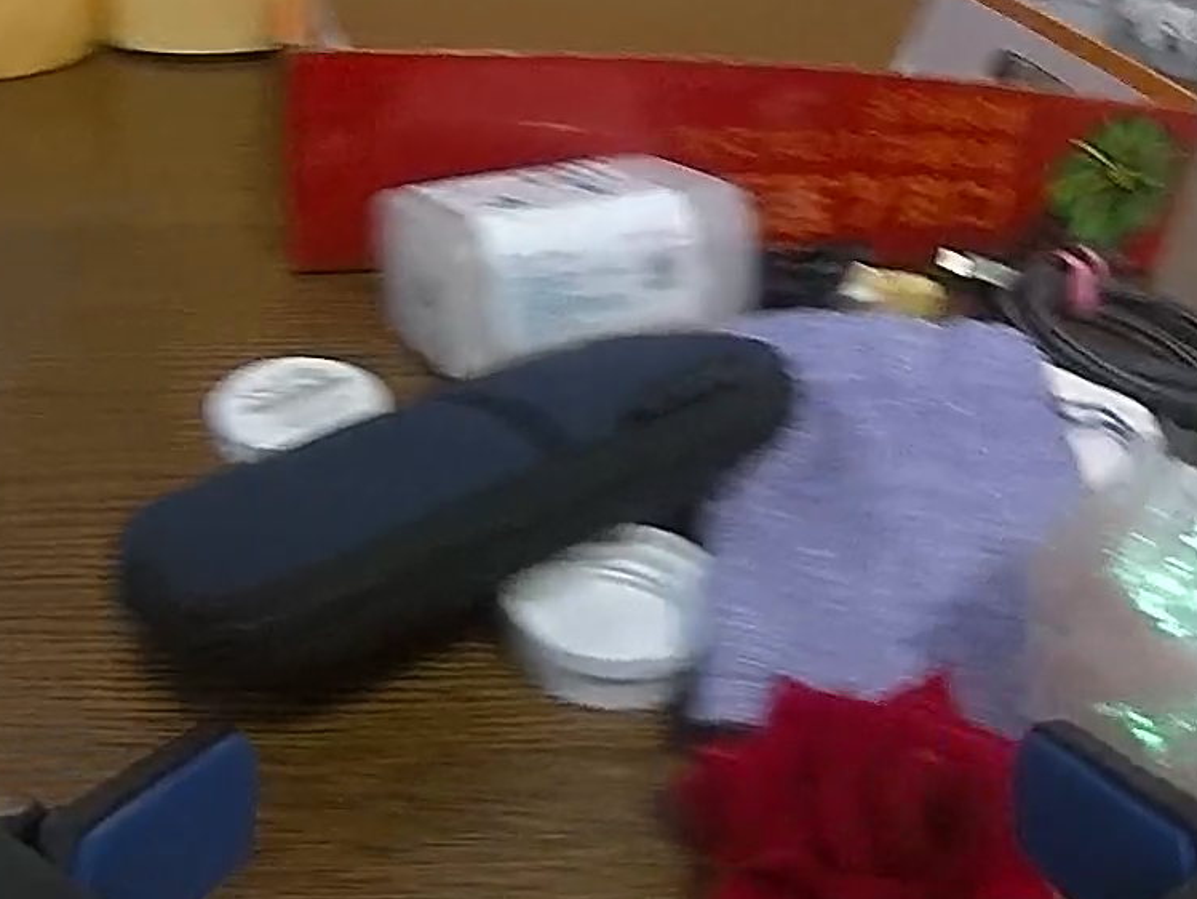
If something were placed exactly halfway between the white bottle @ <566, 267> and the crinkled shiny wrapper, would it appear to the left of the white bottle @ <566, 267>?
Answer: No.
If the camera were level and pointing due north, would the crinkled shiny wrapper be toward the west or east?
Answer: East.
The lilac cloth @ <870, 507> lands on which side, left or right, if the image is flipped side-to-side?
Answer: Left.
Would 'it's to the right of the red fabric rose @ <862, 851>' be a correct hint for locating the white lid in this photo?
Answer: No.
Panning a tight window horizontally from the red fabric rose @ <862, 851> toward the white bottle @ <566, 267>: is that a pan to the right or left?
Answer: Left.
